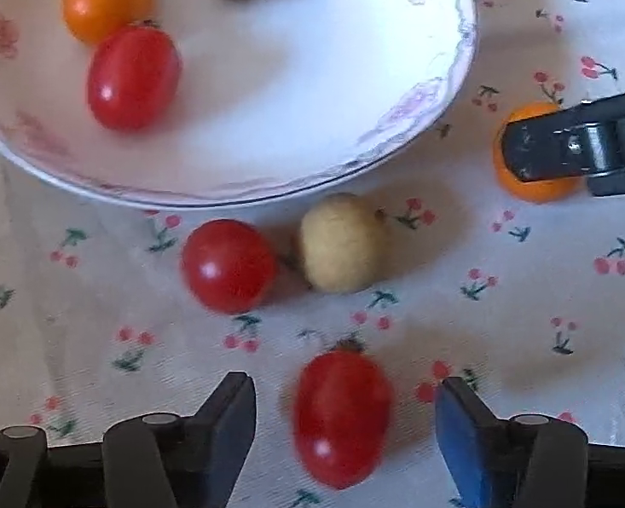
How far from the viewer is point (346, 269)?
18.4 centimetres

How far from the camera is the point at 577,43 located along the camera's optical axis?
0.257 m

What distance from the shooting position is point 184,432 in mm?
107

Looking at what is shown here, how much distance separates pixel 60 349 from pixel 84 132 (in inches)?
2.85

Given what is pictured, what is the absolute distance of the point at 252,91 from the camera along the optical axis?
22.3 centimetres

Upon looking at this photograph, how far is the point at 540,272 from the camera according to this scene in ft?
0.688

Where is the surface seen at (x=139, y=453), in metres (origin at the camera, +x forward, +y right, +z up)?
(0.092, -0.027, -0.031)

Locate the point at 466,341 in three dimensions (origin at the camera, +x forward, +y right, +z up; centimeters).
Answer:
(19.7, 4.9, -2.8)

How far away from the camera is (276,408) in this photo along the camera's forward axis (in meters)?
0.183

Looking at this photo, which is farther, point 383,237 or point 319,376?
point 383,237

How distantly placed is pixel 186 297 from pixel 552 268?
0.406ft

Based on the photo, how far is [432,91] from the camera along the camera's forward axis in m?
0.197

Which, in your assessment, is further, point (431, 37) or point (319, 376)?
point (431, 37)

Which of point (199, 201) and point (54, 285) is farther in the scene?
point (54, 285)

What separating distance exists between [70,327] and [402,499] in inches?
4.40

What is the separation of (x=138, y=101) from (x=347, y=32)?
0.090 metres

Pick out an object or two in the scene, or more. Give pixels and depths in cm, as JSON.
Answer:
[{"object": "round red tomato", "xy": [228, 265], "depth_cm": 17.6}, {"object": "oval red tomato", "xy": [343, 418], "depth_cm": 14.5}, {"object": "tan longan", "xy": [343, 241], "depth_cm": 18.3}, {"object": "floral plate", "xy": [266, 129], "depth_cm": 21.6}]

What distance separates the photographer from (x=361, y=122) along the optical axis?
0.213 meters
